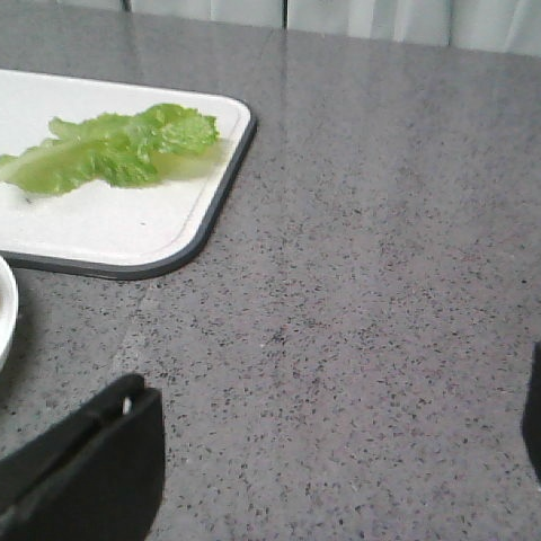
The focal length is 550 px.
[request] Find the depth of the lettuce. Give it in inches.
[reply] 16.2 inches.
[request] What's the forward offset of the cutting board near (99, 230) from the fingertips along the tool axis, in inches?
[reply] 9.8 inches.
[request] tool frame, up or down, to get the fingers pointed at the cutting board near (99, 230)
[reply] Down.
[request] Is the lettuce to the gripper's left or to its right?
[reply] Left.
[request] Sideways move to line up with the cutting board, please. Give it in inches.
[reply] Left 6.1 inches.
